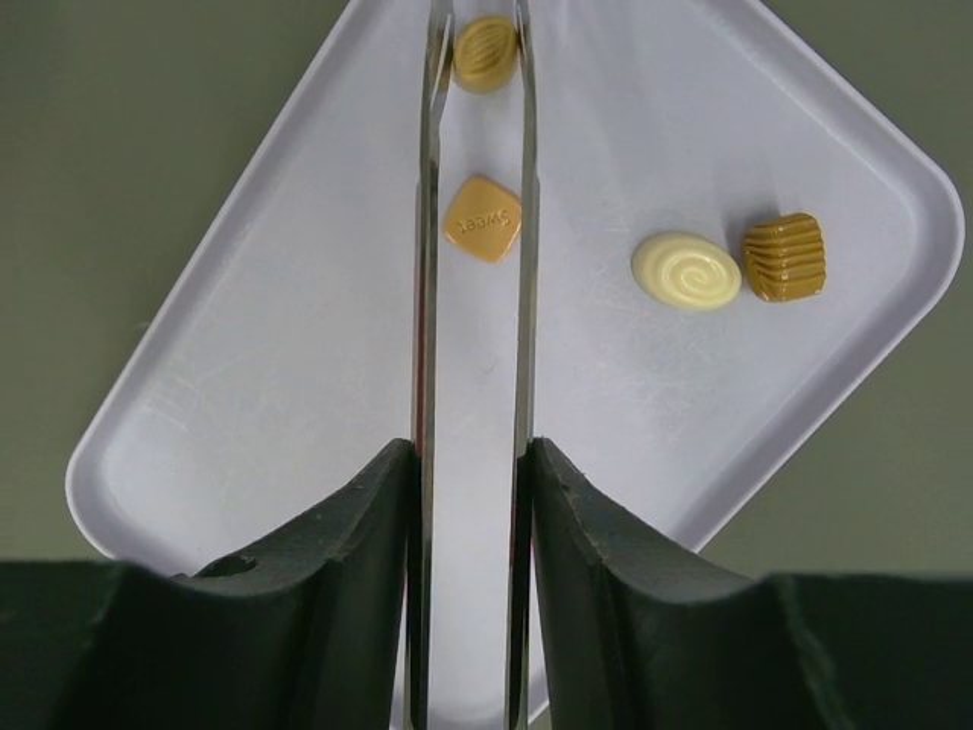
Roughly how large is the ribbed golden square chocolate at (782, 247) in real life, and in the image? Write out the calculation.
Physical span ≈ 2.7 cm
Opposite edges: (776, 220), (794, 298)
Span in the image = √((794 − 776)² + (298 − 220)²) = 80 px
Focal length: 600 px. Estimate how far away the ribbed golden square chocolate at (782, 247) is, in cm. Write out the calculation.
Depth = focal length × physical span ÷ span in the image = 600 × 2.7 ÷ 80 = 20.2 cm
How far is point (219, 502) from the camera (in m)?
0.248
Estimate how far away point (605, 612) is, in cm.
6.1
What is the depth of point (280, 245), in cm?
22.1
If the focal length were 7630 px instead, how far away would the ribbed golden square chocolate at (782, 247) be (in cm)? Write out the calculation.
Depth = focal length × physical span ÷ span in the image = 7630 × 2.7 ÷ 80 = 257.5 cm
